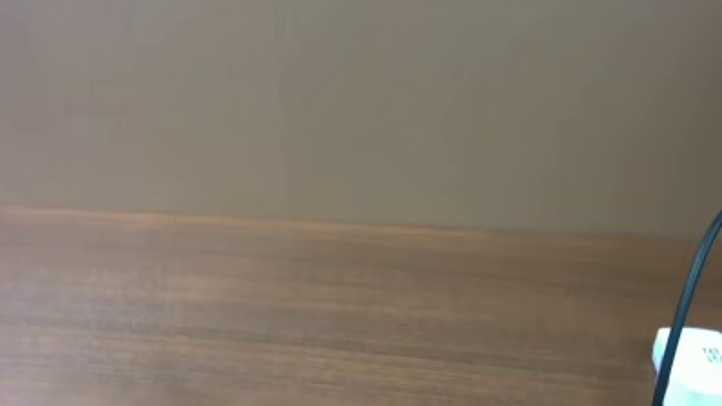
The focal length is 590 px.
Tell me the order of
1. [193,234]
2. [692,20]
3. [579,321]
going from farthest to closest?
1. [193,234]
2. [692,20]
3. [579,321]

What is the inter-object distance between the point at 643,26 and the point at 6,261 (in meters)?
0.646

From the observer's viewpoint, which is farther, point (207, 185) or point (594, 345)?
point (207, 185)

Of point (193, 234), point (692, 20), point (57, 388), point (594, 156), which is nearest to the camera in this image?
point (57, 388)

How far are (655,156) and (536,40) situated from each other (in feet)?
0.552

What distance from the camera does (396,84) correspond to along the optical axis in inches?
23.50

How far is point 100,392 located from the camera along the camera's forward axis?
40.4 cm

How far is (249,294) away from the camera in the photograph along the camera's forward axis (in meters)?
0.520

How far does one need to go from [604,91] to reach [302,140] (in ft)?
1.020

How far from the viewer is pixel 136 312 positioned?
499 mm

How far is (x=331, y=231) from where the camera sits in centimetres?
63.9

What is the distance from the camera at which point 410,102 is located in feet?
1.971

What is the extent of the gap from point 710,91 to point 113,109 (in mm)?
612

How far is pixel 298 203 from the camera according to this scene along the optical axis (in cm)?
66.7

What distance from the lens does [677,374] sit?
12.23 inches

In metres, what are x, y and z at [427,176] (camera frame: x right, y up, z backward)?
(0.072, 0.027, -0.625)

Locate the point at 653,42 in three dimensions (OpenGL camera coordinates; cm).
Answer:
(27.3, 15.0, -53.4)

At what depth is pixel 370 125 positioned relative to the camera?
61.8 centimetres

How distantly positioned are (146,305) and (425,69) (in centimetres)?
33.6

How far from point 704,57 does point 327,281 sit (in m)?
0.408

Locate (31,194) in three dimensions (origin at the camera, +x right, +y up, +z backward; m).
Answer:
(-0.386, 0.008, -0.733)

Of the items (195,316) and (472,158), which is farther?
(472,158)

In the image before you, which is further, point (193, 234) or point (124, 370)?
point (193, 234)
